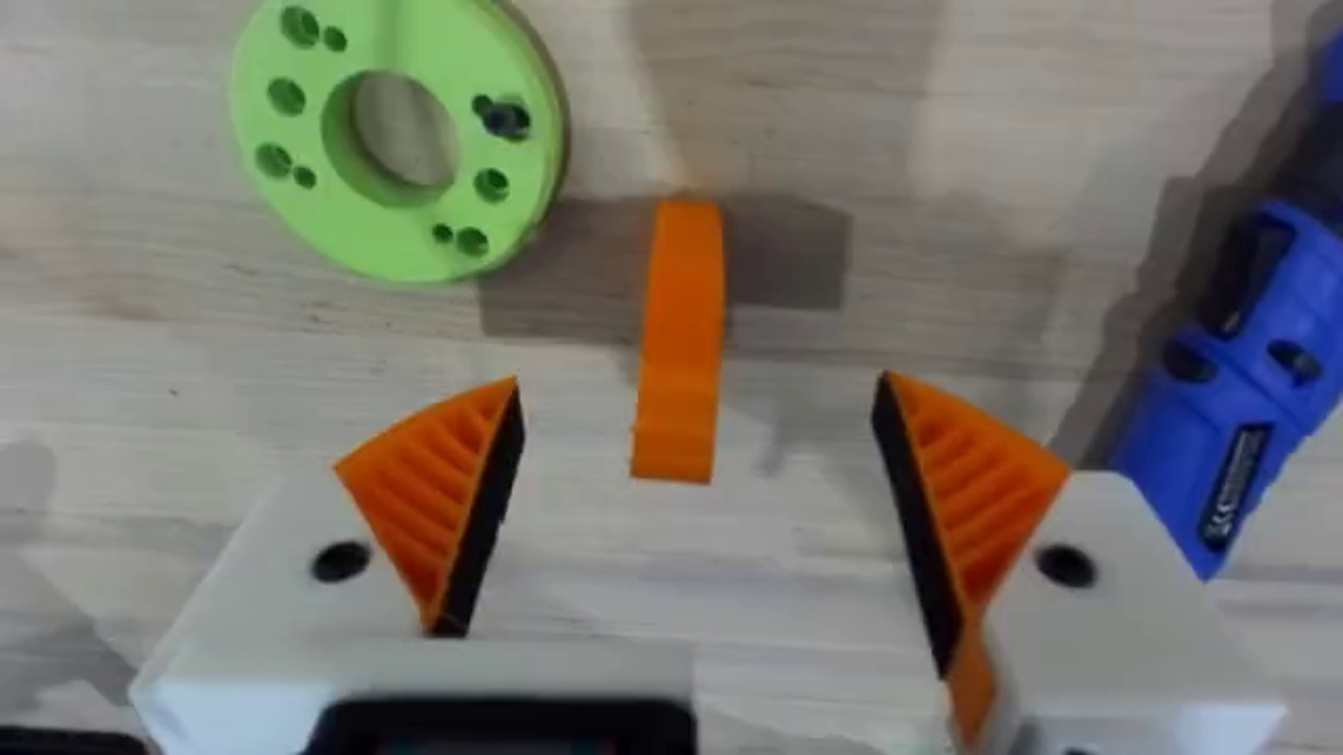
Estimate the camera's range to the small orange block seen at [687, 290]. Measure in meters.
0.194 m.

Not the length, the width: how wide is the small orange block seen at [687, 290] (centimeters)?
1.9 cm.

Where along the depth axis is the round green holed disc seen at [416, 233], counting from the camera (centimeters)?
22.4 cm.

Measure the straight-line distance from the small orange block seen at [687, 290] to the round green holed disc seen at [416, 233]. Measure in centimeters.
8.7 cm.

